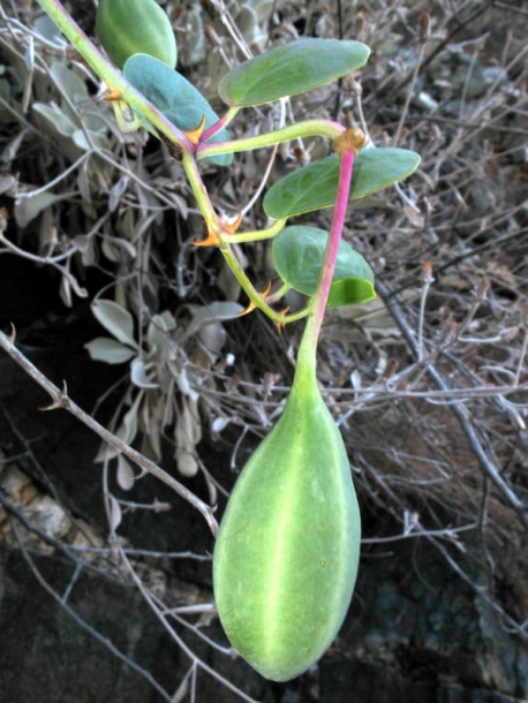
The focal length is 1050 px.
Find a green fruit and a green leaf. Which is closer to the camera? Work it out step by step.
Green fruit: pixel (289, 541), depth ≈ 15.2 cm
Green leaf: pixel (326, 181), depth ≈ 18.9 cm
Depths: 15.2 < 18.9
Answer: green fruit
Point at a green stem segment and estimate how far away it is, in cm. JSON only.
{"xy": [327, 269], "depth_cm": 16.3}
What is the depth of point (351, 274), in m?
0.193
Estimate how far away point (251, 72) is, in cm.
18.0
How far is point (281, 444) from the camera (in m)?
0.158
